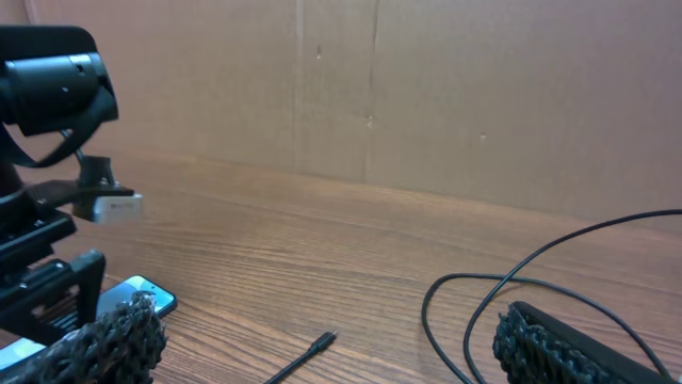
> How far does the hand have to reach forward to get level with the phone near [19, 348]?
Roughly 142 millimeters ahead of the tips.
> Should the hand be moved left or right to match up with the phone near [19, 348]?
The phone near [19, 348]? left.
